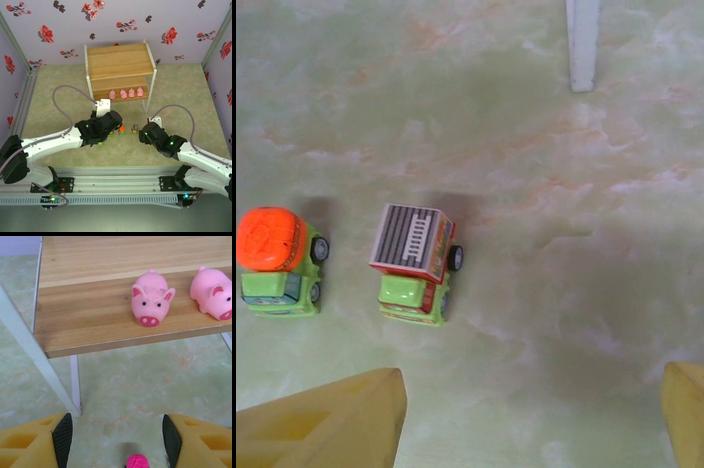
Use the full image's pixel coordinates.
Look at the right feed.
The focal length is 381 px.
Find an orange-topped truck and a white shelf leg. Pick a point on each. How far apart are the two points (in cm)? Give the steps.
Orange-topped truck: pixel (275, 258), depth: about 16.8 cm
White shelf leg: pixel (583, 45), depth: about 18.3 cm
Difference across the image: about 17.3 cm
Depth difference = 18.3 - 16.8 = 1.5 cm
Total distance = sqrt(difference across the image^2 + depth difference^2) = sqrt(17.3^2 + 1.5^2) = 17.4 cm
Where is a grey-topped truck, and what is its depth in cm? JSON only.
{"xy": [415, 264], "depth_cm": 15.8}
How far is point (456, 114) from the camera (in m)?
0.222
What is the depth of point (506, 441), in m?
0.167
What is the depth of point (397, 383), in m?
0.087
